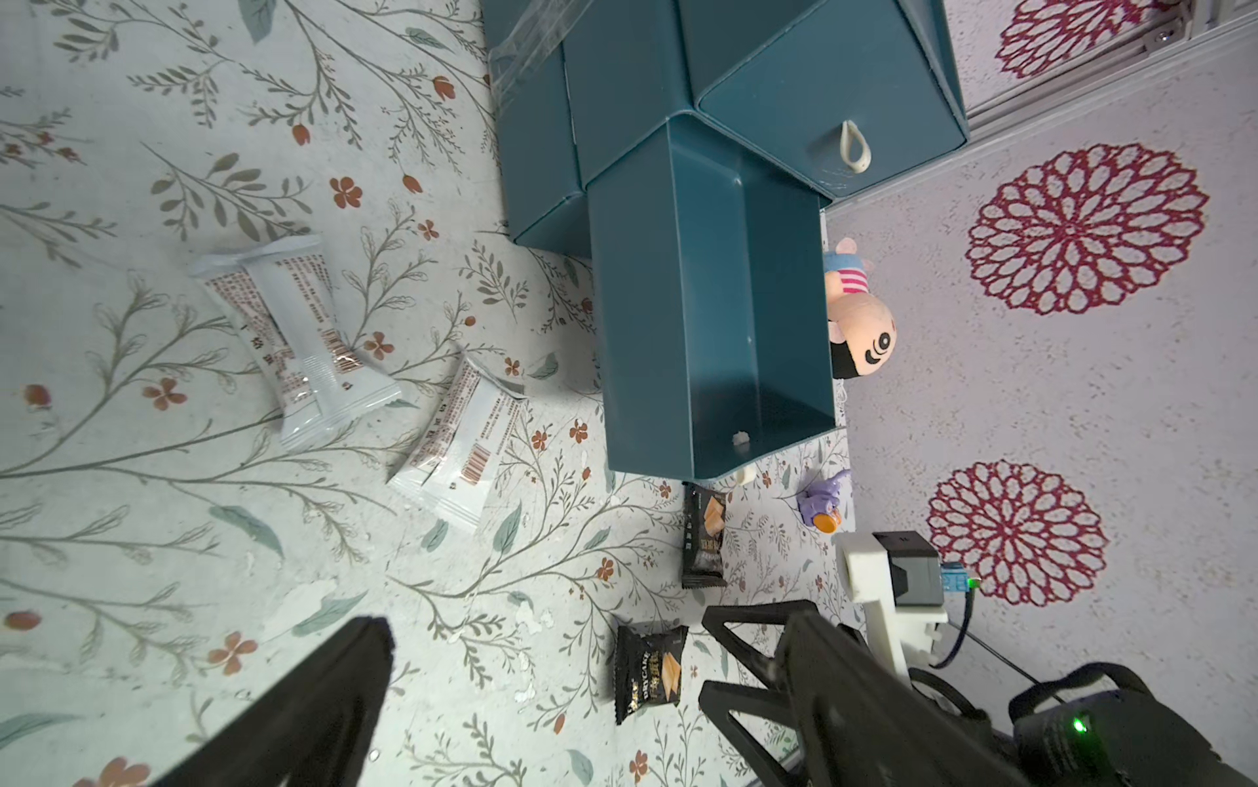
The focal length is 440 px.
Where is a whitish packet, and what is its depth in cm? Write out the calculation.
Pixel: (447, 471)
Edges: (430, 422), (499, 463)
Span in pixels = √((499 − 430)² + (463 − 422)²) = 80 px
Physical span ≈ 4.3 cm
Depth = focal length × physical span / span in pixels = 440 × 4.3 / 80 = 23.6 cm
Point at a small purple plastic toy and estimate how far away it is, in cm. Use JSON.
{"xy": [819, 496], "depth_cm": 53.3}
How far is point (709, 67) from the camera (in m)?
0.183
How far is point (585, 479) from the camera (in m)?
0.315
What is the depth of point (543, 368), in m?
0.304
